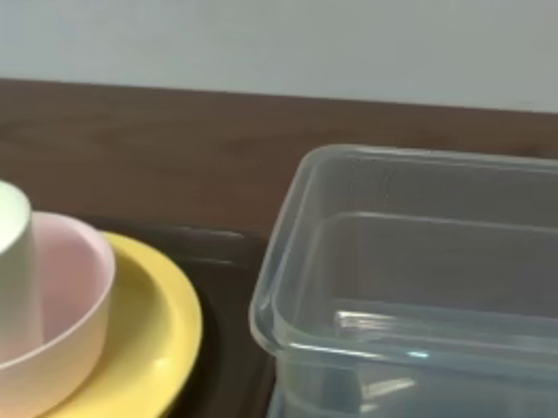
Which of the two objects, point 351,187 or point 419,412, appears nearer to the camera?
point 419,412

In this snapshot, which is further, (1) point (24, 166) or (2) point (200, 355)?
(1) point (24, 166)

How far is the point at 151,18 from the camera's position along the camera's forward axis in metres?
0.609

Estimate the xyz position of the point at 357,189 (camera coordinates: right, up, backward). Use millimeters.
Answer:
(37, 9, -316)

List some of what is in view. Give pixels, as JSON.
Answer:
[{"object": "pink bowl", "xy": [77, 310]}]

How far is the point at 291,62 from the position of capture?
1.997 feet

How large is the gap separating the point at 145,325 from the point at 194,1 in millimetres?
337

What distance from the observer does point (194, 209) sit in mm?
461

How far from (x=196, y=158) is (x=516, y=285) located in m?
0.271

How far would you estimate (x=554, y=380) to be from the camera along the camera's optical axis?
19.2cm

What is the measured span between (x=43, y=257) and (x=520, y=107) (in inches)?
16.62

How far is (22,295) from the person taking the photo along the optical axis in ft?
0.924

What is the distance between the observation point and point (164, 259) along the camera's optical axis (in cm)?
38.6

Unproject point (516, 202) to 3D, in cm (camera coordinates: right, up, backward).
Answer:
(10.8, 0.3, -30.7)

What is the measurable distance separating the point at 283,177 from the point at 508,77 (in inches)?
9.01

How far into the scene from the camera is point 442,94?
59.8cm

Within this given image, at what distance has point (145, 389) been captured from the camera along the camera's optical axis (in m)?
0.319

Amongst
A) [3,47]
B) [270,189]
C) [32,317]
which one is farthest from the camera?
[3,47]
